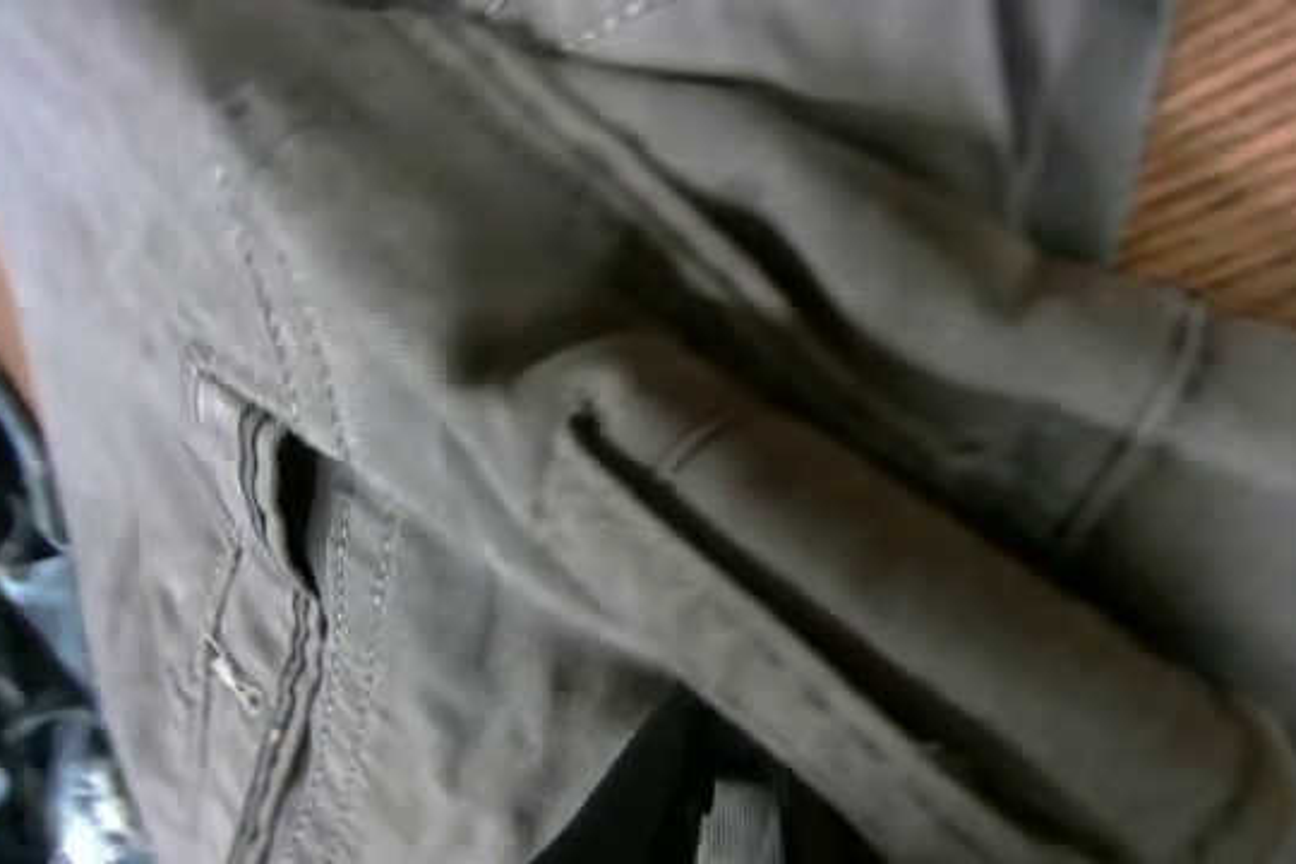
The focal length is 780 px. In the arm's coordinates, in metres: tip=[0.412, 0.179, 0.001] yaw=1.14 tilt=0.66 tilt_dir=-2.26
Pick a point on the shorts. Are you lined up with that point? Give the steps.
Shorts: pixel (778, 411)
Where the gripper would land if lowered vertically: (810, 662)
Error right in the picture ≈ -0.002 m
Error up in the picture ≈ 0.036 m
Picture right, in the arm's axes = (cos(yaw), sin(yaw)) = (cos(1.14), sin(1.14)) = (0.418, 0.909)
Picture up, in the arm's axes = (-sin(yaw), cos(yaw)) = (-0.909, 0.418)
Move = error right * picture right + error up * picture up = -0.002 * (0.418, 0.909) + 0.036 * (-0.909, 0.418) = (-0.034, 0.013) m
New position = tip + move = (0.412, 0.179) + (-0.034, 0.013) = (0.378, 0.192) m
Length of the move = sqrt((-0.034)^2 + 0.013^2) = 0.036 m
Lined up (within 0.02 m)? 0.036 >= 0.02, so no
